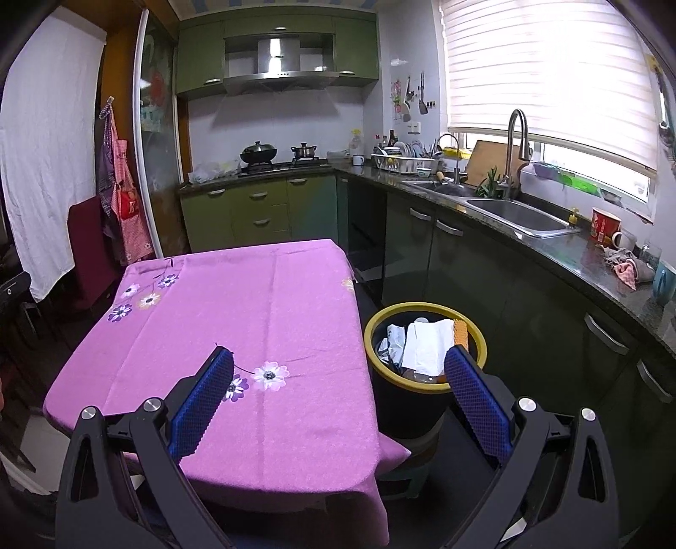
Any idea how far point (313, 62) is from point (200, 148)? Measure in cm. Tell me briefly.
Roughly 137.1 cm.
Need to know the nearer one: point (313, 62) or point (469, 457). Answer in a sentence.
Point (469, 457) is closer.
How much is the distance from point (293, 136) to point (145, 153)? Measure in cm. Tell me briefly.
Somewhere around 142.4 cm.
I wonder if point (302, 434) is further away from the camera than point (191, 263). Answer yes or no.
No.
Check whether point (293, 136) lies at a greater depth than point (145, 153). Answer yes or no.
Yes.
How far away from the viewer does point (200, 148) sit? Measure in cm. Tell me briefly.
Depth: 196.3 cm.
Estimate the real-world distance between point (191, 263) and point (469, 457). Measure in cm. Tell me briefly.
Close to 115.3 cm.
